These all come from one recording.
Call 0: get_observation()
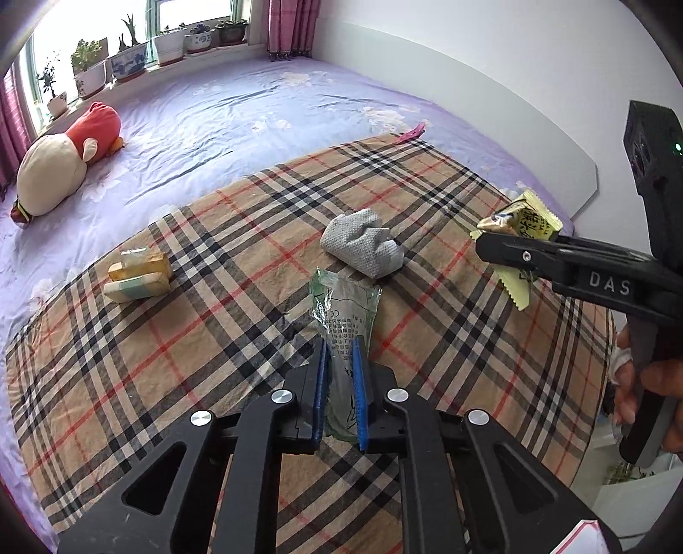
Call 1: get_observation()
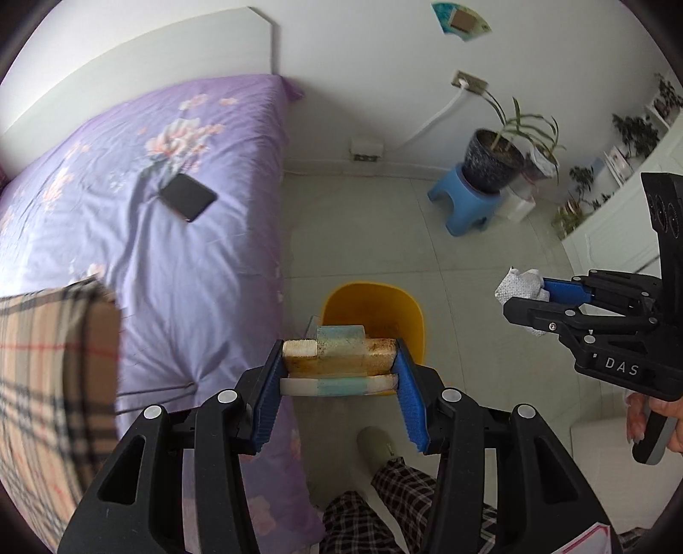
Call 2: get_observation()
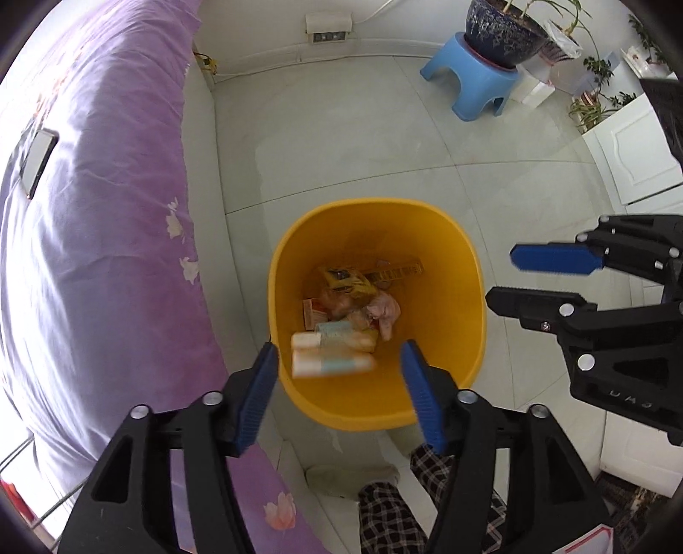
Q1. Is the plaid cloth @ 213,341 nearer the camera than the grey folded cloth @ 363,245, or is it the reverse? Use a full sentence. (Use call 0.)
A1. Between the grey folded cloth @ 363,245 and the plaid cloth @ 213,341, the nearer to the camera turns out to be the plaid cloth.

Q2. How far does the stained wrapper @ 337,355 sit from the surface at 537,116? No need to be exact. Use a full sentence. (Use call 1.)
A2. Between the surface at 537,116 and the stained wrapper @ 337,355, the distance is 110 cm.

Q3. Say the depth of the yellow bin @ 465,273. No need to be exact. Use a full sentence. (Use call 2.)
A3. The image puts the yellow bin @ 465,273 at a depth of 26 cm.

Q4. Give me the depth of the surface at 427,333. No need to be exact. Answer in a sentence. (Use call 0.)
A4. The distance from the camera to the surface at 427,333 comes out to 15 cm.

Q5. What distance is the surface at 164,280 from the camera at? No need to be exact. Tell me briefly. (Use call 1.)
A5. The camera depth at the surface at 164,280 is 37 cm.

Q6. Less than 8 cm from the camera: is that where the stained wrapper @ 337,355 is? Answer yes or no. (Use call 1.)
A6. No

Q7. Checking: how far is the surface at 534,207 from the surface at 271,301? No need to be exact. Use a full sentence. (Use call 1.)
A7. The distance of the surface at 534,207 from the surface at 271,301 is about 173 cm.

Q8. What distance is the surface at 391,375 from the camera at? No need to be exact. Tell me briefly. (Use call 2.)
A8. The depth of the surface at 391,375 is 34 cm.

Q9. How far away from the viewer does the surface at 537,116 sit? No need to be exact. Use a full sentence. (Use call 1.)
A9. The range from the camera to the surface at 537,116 is 62 cm.

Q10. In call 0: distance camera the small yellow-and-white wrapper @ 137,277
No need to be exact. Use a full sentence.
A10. Seen from the camera, the small yellow-and-white wrapper @ 137,277 lies at a depth of 13 cm.

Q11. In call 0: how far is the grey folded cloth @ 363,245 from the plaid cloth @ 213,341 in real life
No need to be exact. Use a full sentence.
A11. From the plaid cloth @ 213,341 to the grey folded cloth @ 363,245 it is 11 cm.

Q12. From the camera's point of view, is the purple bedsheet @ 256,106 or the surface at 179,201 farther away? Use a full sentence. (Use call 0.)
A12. Seen from the camera, of the surface at 179,201 and the purple bedsheet @ 256,106 the further one is the purple bedsheet @ 256,106.

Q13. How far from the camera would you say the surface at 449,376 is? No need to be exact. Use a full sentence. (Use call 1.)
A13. The z-distance from the camera to the surface at 449,376 is 83 cm.

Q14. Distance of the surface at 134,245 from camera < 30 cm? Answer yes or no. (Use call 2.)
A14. Yes

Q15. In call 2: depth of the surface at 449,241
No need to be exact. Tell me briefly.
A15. The surface at 449,241 sits 27 cm from the camera.

